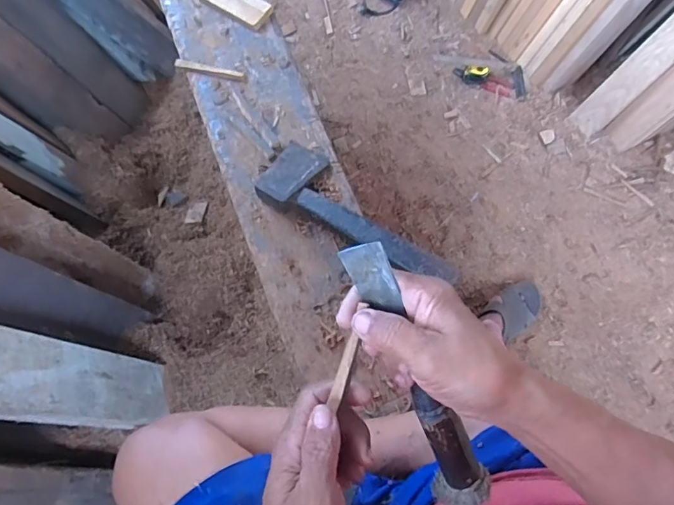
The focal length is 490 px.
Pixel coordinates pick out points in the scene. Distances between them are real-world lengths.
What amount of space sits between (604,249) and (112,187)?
1300 mm

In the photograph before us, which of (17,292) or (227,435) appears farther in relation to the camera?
(17,292)

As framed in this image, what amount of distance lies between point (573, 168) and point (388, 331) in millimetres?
1270

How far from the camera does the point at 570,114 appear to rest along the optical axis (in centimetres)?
141.5

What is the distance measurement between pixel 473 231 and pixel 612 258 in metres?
0.376

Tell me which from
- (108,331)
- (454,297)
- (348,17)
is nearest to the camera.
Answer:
(454,297)

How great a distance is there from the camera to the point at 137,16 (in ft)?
4.497

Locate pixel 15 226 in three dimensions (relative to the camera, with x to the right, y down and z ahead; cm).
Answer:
(-57.7, -4.6, 89.6)

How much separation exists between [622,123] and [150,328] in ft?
4.328

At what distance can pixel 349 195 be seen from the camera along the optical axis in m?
0.747

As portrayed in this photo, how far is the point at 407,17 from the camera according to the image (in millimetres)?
1589

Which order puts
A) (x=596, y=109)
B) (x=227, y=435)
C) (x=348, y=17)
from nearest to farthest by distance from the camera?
1. (x=227, y=435)
2. (x=596, y=109)
3. (x=348, y=17)

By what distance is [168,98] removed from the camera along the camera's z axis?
143.7 cm

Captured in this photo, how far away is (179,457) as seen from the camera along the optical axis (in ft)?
1.747

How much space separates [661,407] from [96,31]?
5.694 feet

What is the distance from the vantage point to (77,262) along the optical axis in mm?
1001

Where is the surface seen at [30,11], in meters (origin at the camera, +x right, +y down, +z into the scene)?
(-0.683, -0.539, 1.111)

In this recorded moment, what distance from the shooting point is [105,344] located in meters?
0.968

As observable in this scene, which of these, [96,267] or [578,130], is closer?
[96,267]

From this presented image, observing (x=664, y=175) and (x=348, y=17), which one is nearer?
(x=664, y=175)

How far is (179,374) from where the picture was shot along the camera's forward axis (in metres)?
1.038

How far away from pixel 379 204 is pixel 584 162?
0.602 meters

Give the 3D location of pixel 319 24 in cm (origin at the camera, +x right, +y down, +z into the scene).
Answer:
(-5.6, -74.0, 157.8)
